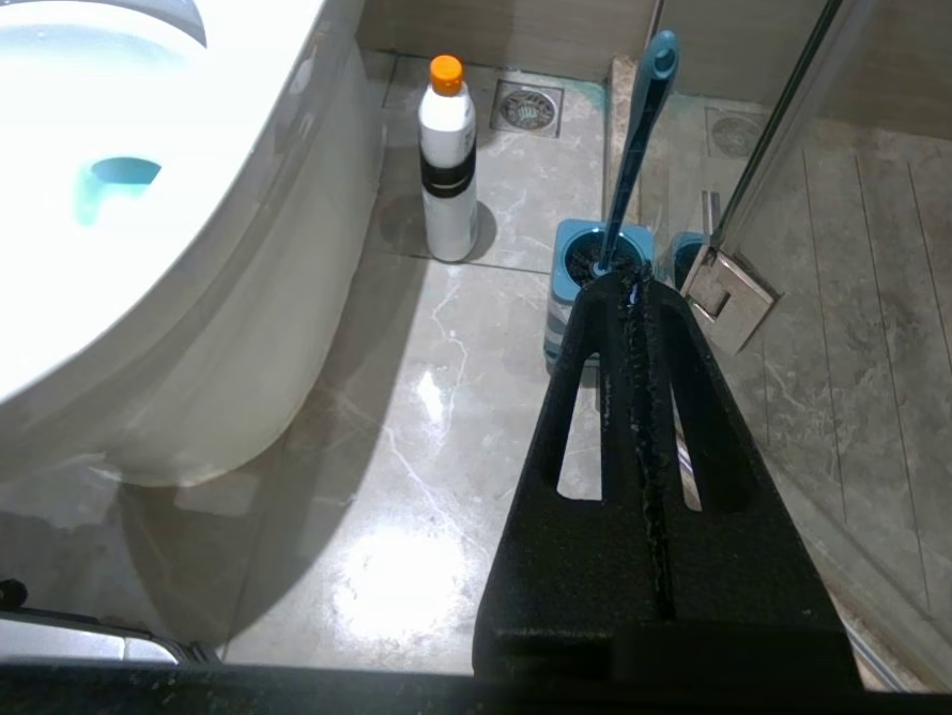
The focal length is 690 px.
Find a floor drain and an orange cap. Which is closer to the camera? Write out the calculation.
Floor drain: pixel (526, 111), depth ≈ 101.8 cm
Orange cap: pixel (445, 69), depth ≈ 66.7 cm
Compare the depths: 66.7 < 101.8
Closer to the camera: orange cap
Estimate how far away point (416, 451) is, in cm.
75.7
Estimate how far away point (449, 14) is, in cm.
97.9
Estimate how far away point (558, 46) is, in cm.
101.9
